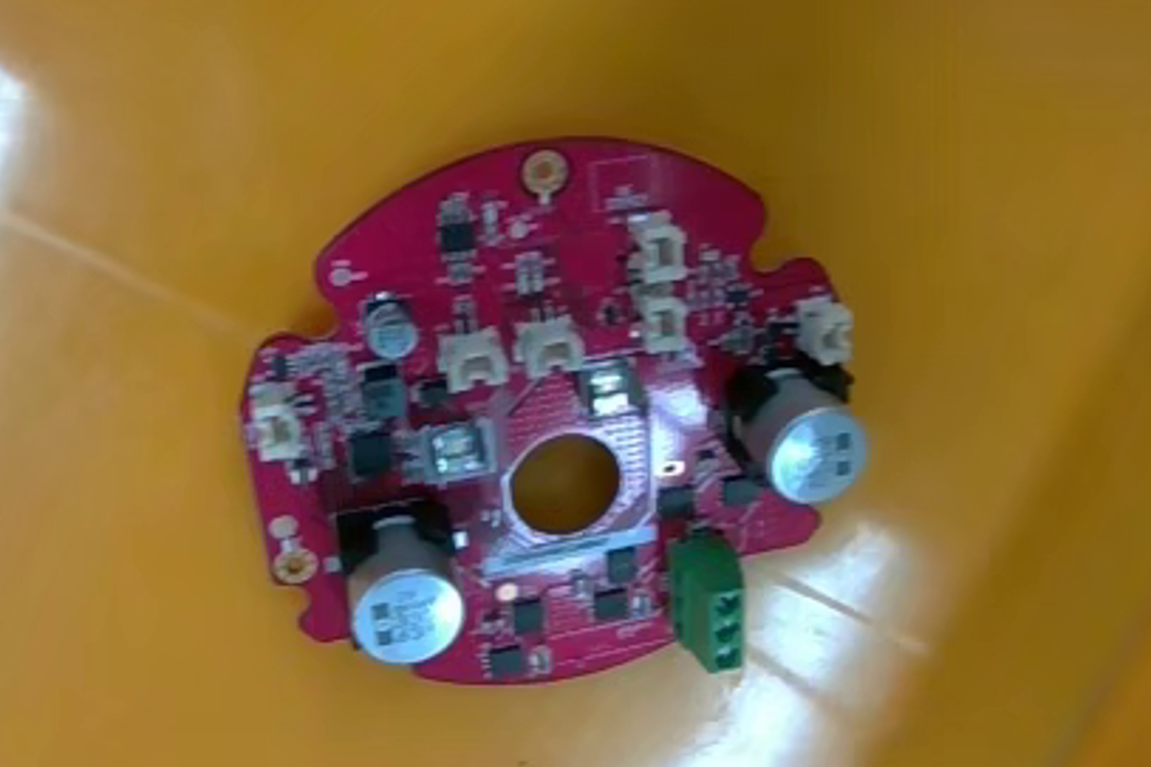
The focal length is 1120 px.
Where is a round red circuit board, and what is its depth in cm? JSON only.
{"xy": [564, 411], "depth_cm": 16.6}
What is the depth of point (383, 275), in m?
0.153
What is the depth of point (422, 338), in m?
0.157
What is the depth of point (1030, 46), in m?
0.183
